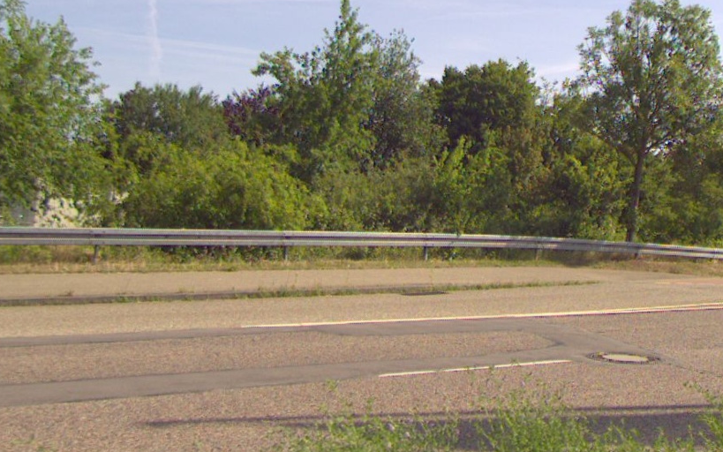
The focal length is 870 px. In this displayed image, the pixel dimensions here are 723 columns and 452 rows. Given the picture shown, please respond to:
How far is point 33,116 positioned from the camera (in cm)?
2059

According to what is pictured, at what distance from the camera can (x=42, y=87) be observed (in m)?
21.0

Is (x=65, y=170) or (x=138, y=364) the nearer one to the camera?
(x=138, y=364)

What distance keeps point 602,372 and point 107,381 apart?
4035mm

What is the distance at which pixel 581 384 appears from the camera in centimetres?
669

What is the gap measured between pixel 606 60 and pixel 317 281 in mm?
15824

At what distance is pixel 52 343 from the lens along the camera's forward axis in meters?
8.80

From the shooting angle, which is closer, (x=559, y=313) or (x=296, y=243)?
(x=559, y=313)

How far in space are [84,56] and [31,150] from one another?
150 inches

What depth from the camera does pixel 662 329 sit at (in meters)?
10.4

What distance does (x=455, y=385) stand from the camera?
675cm

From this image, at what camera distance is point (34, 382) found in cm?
658

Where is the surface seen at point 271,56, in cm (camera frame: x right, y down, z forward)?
(-304, -560, 3023)

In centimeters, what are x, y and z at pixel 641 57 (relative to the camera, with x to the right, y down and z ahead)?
(869, -502, 2643)

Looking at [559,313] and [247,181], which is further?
[247,181]

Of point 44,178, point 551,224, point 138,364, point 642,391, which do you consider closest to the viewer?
point 642,391

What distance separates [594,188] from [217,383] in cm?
3124

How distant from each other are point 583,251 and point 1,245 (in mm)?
15568

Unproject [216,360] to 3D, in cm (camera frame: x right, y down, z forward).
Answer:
(-125, 113, 767)

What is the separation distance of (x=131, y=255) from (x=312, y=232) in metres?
4.05

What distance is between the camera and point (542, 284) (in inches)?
661

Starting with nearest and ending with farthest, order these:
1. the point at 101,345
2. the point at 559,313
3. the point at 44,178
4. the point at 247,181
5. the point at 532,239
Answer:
the point at 101,345, the point at 559,313, the point at 247,181, the point at 44,178, the point at 532,239

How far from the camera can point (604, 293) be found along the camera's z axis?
15.4 meters
